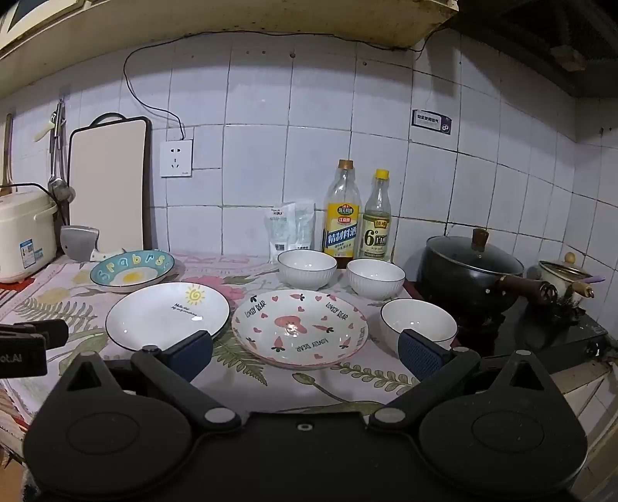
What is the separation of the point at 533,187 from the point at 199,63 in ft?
3.42

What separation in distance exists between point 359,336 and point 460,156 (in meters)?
0.59

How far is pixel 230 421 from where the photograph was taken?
0.179ft

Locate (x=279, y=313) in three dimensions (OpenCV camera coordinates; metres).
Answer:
(-0.043, 0.076, 0.474)

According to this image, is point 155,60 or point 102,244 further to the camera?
point 102,244

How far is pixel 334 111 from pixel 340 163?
0.14m

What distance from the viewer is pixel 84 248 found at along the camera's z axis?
2.014 ft

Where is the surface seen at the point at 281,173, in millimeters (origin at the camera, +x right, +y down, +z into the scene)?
(-56, -227, 663)

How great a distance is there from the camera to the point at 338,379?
0.35 m

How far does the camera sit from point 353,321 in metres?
0.44

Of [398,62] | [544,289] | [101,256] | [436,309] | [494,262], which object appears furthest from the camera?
[101,256]

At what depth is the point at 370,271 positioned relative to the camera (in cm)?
60.0

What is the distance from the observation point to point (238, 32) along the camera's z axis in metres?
0.51

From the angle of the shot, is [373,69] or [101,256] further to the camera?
[101,256]

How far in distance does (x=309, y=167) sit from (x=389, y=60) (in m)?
0.36

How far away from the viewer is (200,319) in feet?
1.46

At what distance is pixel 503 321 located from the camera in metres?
0.56

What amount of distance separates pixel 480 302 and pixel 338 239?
35.0cm

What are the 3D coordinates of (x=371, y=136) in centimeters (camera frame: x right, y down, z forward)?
(16.2, -32.1, 63.6)

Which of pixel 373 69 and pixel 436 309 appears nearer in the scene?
pixel 436 309

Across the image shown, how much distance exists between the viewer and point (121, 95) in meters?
0.54

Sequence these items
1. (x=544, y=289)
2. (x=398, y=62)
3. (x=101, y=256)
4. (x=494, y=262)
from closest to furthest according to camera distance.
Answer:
(x=544, y=289) < (x=494, y=262) < (x=398, y=62) < (x=101, y=256)

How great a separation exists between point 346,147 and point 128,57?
0.64 meters
